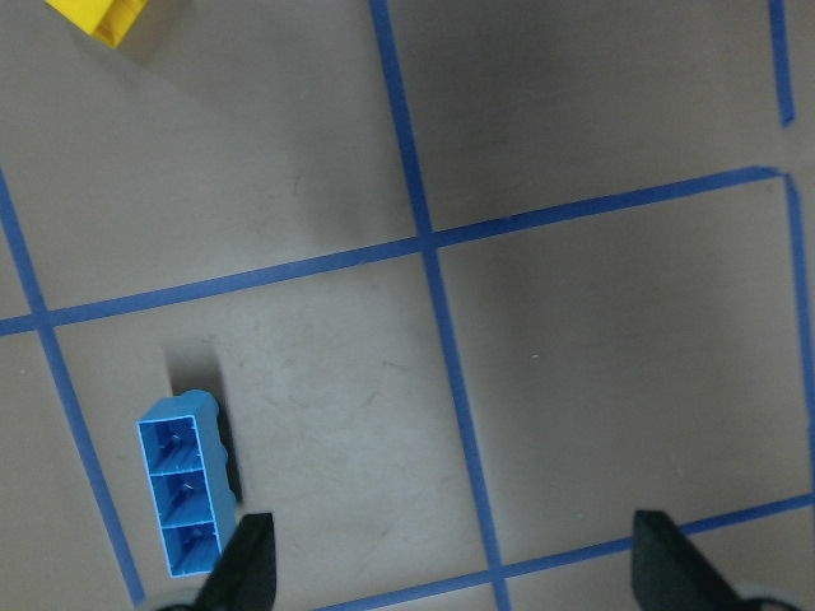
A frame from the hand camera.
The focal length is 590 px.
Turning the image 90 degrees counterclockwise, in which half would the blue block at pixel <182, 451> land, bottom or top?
bottom

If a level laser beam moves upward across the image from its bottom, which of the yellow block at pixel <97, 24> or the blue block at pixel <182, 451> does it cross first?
the blue block

